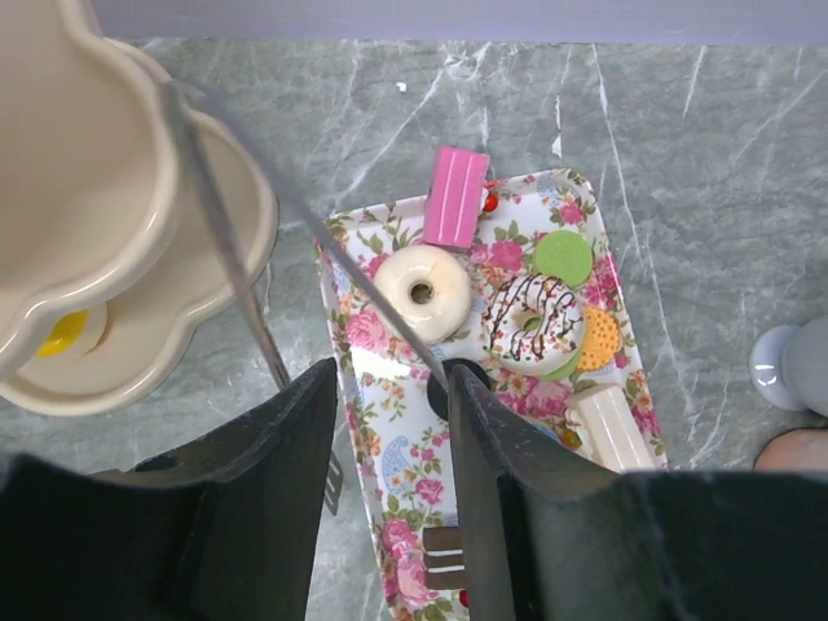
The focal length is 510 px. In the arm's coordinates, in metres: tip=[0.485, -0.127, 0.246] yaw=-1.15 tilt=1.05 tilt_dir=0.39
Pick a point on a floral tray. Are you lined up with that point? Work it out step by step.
Floral tray: pixel (397, 436)
Going straight down, the gripper lands at: (390, 390)
Offset right in the image ≈ 0.006 m
Offset up in the image ≈ -0.032 m
Image right, in the arm's axes = (cos(yaw), sin(yaw)) = (cos(-1.15), sin(-1.15)) = (0.408, -0.913)
Image up, in the arm's axes = (-sin(yaw), cos(yaw)) = (0.913, 0.408)
Move = offset right × image right + offset up × image up = 0.006 × (0.408, -0.913) + (-0.032) × (0.913, 0.408) = (-0.027, -0.019) m
Goal = tip + move = (0.485, -0.127) + (-0.027, -0.019) = (0.458, -0.146) m
Length of the move = √((-0.027)² + (-0.019)²) = 0.033 m
Lined up (within 0.02 m)? 0.033 ≥ 0.02, so no
